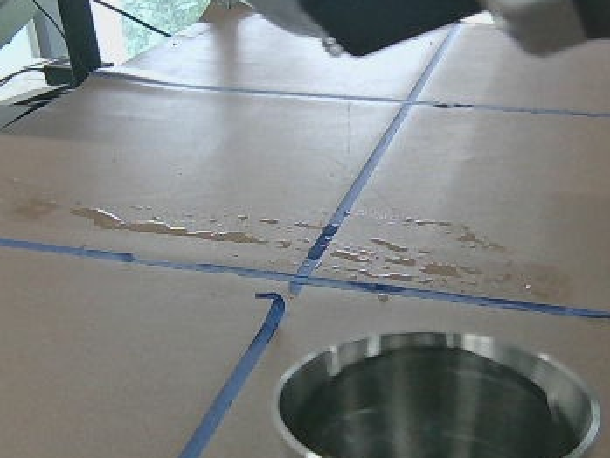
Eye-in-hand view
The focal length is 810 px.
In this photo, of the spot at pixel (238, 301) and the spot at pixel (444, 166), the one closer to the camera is the spot at pixel (238, 301).
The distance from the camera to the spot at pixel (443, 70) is 1030mm.
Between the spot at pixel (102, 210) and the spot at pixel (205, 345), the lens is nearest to the spot at pixel (205, 345).
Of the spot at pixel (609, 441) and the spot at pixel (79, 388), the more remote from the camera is the spot at pixel (79, 388).
